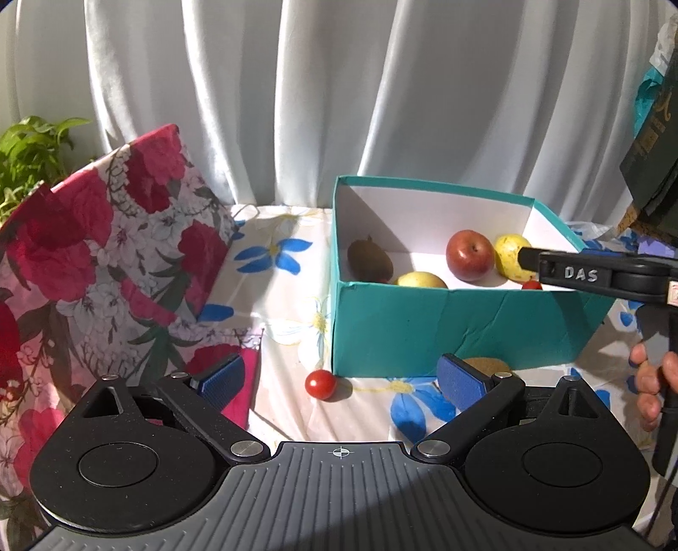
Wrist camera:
Camera-wise, the spot at pixel (x=89, y=282) or the spot at pixel (x=429, y=96), which is closer? -> the spot at pixel (x=89, y=282)
Find the depth of the spot at pixel (x=293, y=111). -> about 40.8 centimetres
closest to cam between the spot at pixel (x=541, y=82) and the spot at pixel (x=376, y=408)? -> the spot at pixel (x=376, y=408)
Which one is less deep in the scene, the spot at pixel (x=265, y=522) or the spot at pixel (x=369, y=235)? -> the spot at pixel (x=265, y=522)
Now find how far the spot at pixel (x=293, y=111) is from the spot at pixel (x=265, y=522). -> about 46.7 centimetres
Work out how far the spot at pixel (x=376, y=408) is from the spot at pixel (x=429, y=96). -> about 43.5 centimetres
Roughly how far is the spot at pixel (x=369, y=235) from the spot at pixel (x=89, y=282) in the actual scene? -> about 33.5 centimetres
